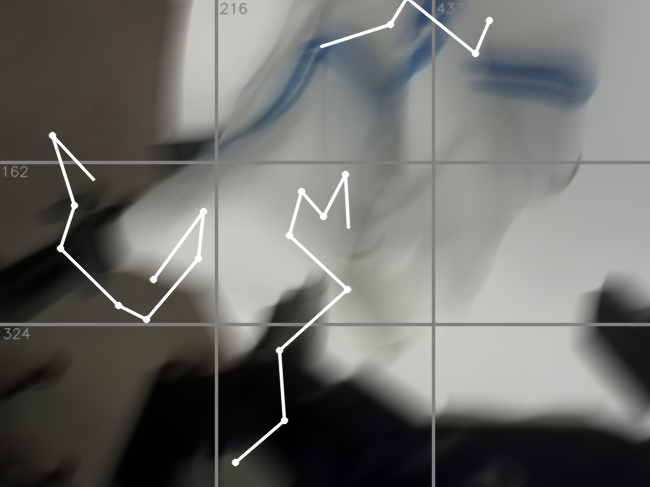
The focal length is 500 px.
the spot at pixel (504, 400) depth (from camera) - 56.1 centimeters.
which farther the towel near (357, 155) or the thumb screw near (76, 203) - The thumb screw.
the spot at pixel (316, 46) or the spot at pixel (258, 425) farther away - The spot at pixel (316, 46).
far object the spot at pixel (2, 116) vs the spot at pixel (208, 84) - The spot at pixel (2, 116).
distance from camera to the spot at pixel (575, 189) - 46.5 centimeters.
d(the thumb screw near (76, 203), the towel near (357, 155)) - 21.1 centimeters.
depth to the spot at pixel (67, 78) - 130.3 centimeters.
